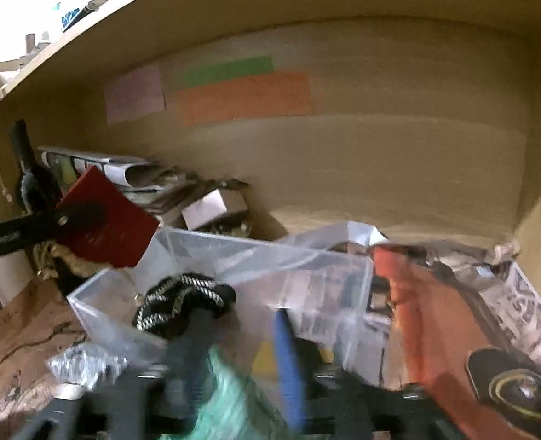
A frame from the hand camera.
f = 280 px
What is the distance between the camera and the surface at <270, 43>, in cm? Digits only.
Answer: 33.3
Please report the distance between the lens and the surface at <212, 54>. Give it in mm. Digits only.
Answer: 362
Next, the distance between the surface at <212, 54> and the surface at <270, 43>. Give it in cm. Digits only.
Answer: 8.9
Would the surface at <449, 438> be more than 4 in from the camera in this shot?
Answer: nope
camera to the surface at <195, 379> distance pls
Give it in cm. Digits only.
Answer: 7.4
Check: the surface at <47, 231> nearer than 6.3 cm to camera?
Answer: nope
